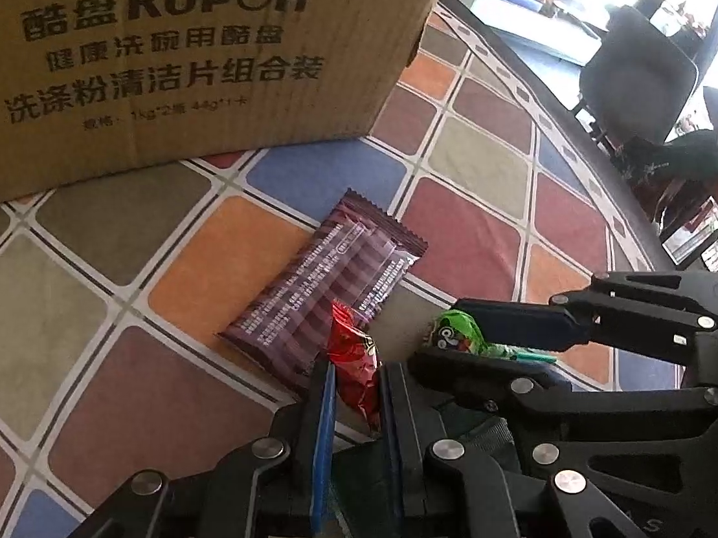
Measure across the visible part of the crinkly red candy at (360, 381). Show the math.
Real size ≈ 4.5 cm
Edge pixels: (336, 300), (374, 429)
Size in pixels = √((374 - 336)² + (429 - 300)²) = 134 px
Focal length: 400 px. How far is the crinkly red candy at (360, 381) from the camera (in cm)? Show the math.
Distance = focal length · real size / size in pixels = 400 · 4.5 / 134 = 13.4 cm
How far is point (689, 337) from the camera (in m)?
0.103
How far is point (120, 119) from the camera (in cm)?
13.2
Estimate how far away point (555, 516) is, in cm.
5.9
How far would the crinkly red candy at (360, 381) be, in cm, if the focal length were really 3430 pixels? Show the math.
Distance = focal length · real size / size in pixels = 3430 · 4.5 / 134 = 115.2 cm
